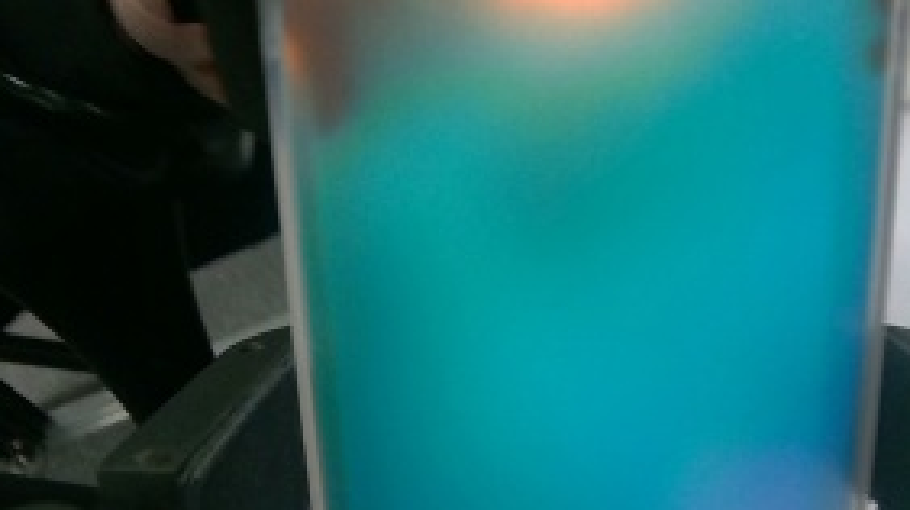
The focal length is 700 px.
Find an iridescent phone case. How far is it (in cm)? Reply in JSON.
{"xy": [588, 346], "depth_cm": 7.6}
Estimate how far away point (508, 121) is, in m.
0.072
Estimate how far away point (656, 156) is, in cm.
7.4
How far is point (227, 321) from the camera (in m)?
1.570
